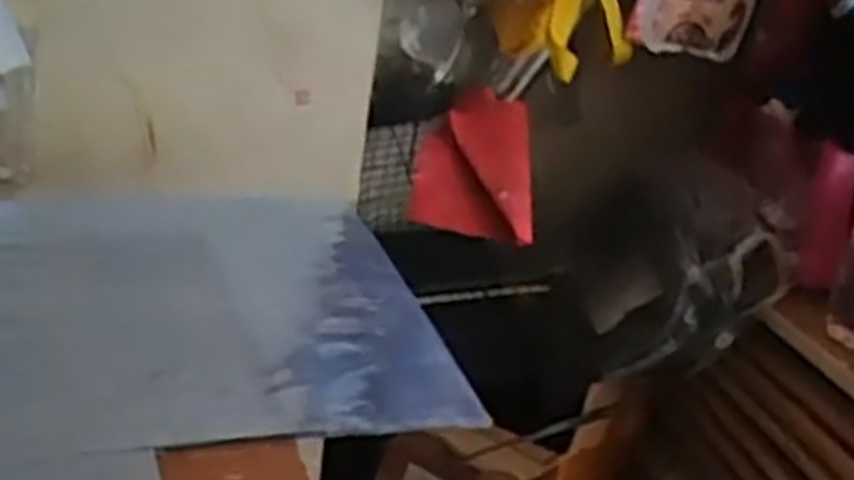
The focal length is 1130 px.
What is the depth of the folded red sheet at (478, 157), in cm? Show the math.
Edges: (480, 88), (480, 238)
Actual span ~ 14.4 cm
Apparent span = 238 - 88 = 150 px
Distance = focal length * actual span / apparent span = 1130 * 14.4 / 150 = 108.5 cm
